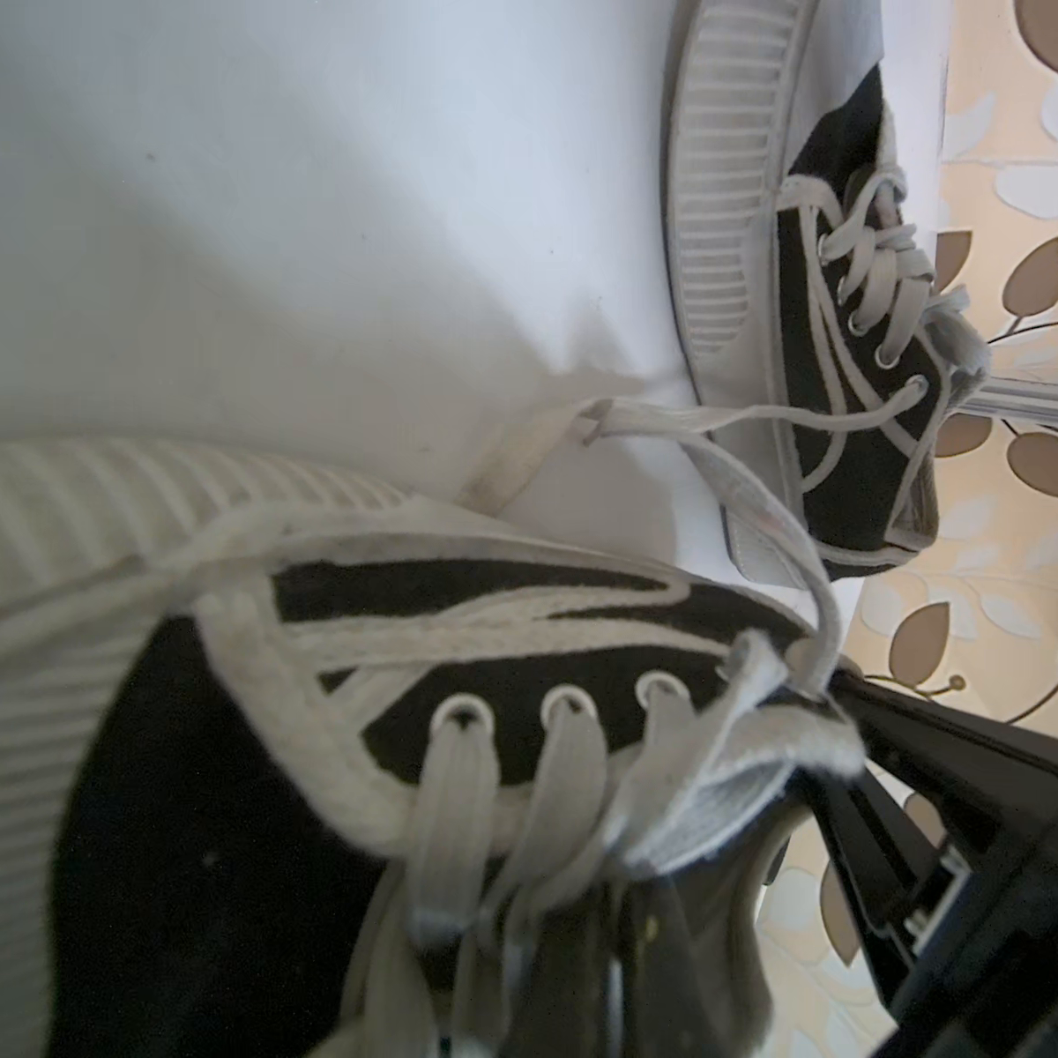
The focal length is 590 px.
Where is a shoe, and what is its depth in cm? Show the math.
Position in the image: (814, 321)
Edges: (678, 321), (915, 246)
Apparent size = sqrt((915 - 678)^2 + (321 - 246)^2) = 249 px
Physical size ≈ 8.4 cm
Depth = focal length * physical size / apparent size = 590 * 8.4 / 249 = 19.9 cm
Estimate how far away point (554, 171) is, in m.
0.133
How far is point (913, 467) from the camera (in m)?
0.215
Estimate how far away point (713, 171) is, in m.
0.157
